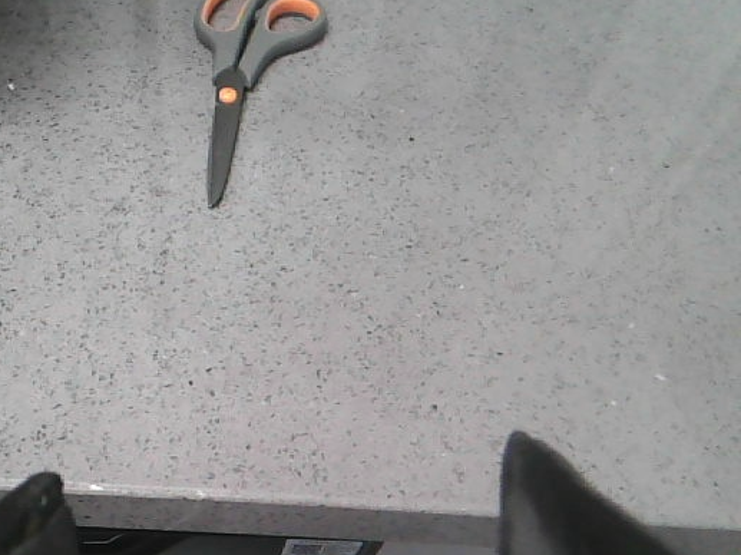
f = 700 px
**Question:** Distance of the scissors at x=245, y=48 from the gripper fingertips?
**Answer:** Roughly 0.364 m

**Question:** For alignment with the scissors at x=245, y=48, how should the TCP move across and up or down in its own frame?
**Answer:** 0.025 m left and 0.077 m up

